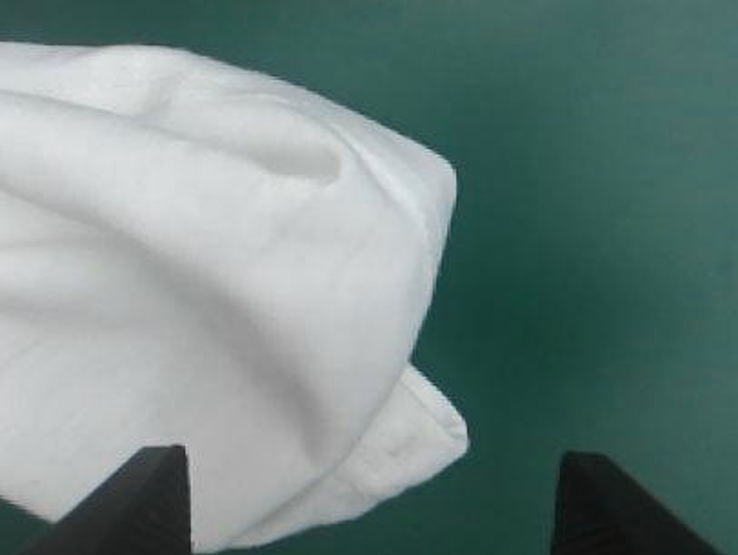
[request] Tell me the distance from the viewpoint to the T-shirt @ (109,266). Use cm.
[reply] Around 16.2 centimeters.
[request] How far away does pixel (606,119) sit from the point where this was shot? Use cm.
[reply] Around 17.2 centimeters.
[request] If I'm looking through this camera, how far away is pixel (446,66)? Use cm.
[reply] Around 17.4 centimeters.
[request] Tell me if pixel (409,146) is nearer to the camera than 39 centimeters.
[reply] Yes.
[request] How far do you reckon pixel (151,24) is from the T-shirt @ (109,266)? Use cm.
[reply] Around 5.1 centimeters.
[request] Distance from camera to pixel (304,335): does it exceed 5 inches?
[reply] Yes.
